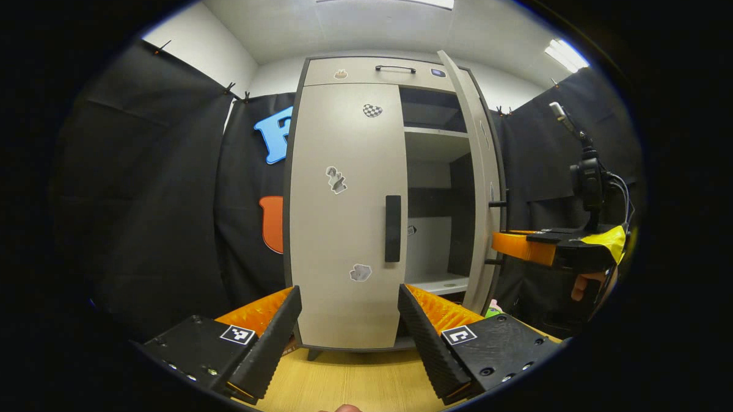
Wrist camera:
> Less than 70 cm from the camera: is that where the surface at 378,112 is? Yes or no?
Yes
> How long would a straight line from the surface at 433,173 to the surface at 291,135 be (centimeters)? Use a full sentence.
The estimated distance from the surface at 291,135 to the surface at 433,173 is 52.8 cm.
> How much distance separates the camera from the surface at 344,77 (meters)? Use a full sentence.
The estimated depth of the surface at 344,77 from the camera is 0.404 m.
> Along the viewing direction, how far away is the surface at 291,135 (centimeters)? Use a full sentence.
The surface at 291,135 sits 38.4 cm from the camera.
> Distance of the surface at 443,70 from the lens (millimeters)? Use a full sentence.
In camera coordinates, the surface at 443,70 has a depth of 424 mm.
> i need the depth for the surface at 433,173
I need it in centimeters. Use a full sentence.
Measured from the camera, the surface at 433,173 is 69.9 cm away.
